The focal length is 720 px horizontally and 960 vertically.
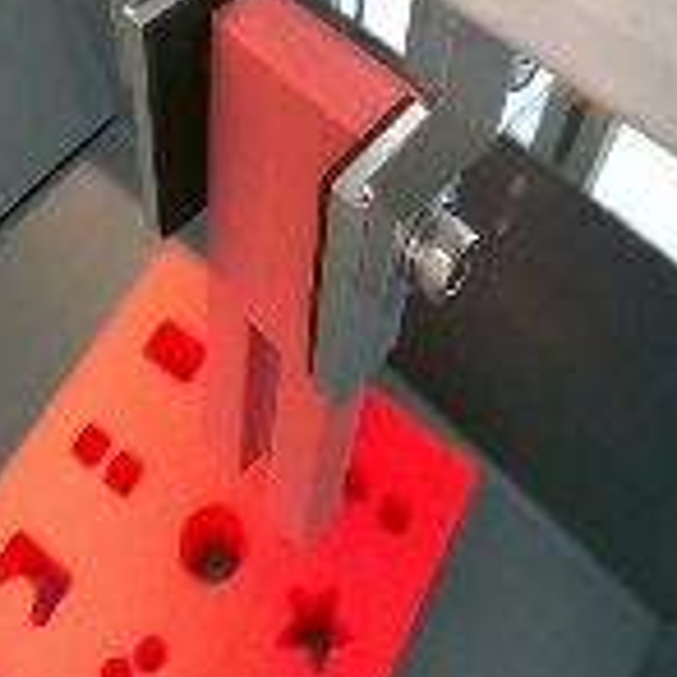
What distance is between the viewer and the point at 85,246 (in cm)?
53.4

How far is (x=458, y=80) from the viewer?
110mm

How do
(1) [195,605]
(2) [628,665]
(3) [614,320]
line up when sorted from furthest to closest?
(2) [628,665]
(3) [614,320]
(1) [195,605]

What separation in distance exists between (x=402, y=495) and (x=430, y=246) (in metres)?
0.321

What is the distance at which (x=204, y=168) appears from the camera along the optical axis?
0.155 metres

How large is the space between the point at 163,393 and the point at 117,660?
12.5cm

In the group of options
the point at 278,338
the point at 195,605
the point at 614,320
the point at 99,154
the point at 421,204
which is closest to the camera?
the point at 421,204

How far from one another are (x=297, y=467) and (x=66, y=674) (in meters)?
0.243

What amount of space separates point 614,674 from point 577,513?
0.074m

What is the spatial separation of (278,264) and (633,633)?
0.390 metres

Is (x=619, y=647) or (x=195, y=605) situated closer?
(x=195, y=605)

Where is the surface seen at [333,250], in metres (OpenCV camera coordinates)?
(-0.001, -0.010, 0.118)

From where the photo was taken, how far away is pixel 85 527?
387 millimetres

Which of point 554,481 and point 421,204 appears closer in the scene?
point 421,204

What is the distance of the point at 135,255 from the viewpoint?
536mm

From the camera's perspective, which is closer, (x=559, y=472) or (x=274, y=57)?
(x=274, y=57)

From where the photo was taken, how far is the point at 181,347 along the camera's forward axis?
466 mm

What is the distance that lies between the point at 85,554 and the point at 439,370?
247mm

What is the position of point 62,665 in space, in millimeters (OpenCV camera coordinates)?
(-144, 129, 352)

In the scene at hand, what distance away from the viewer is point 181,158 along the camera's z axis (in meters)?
0.149

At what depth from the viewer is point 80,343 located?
1.632 feet

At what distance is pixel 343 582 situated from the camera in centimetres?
39.4

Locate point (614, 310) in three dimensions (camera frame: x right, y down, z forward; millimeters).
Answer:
(146, -10, 411)
